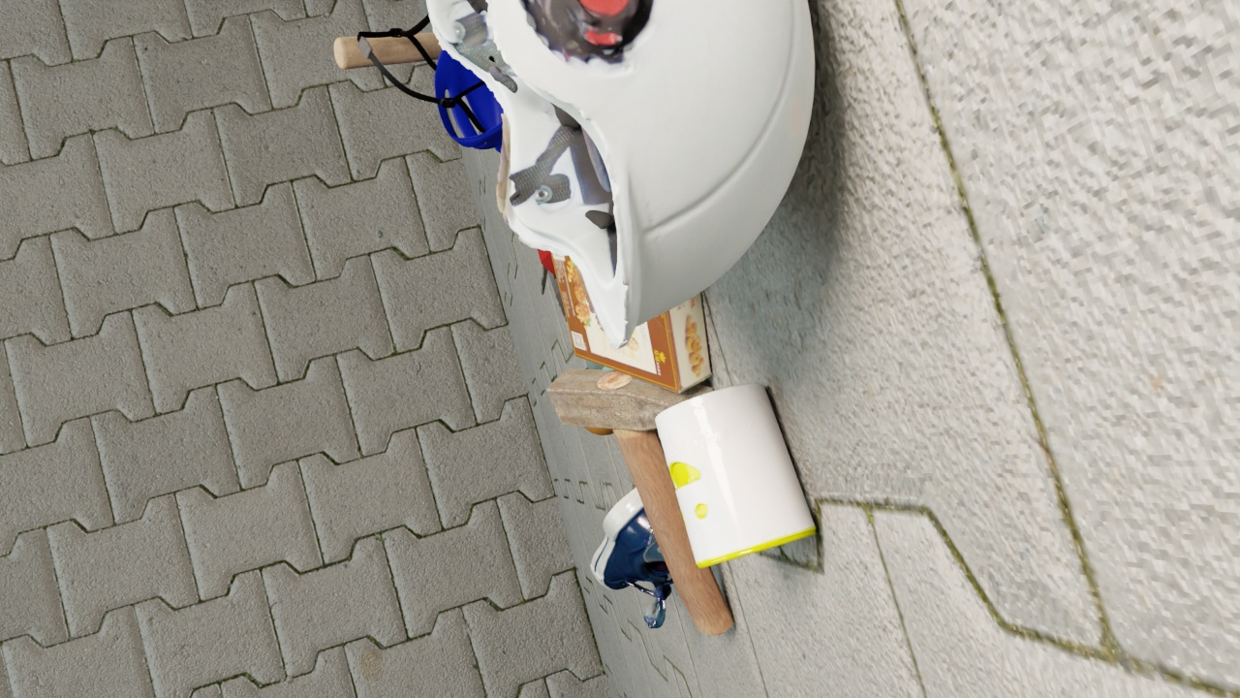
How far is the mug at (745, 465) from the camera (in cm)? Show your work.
Opposite edges: (709, 391), (757, 552)
Real size ≈ 11.4 cm
Size in pixels = √((757 − 709)² + (552 − 391)²) = 168 px
Focal length ≈ 890 px
Depth = focal length × real size / size in pixels = 890 × 11.4 / 168 = 60.4 cm
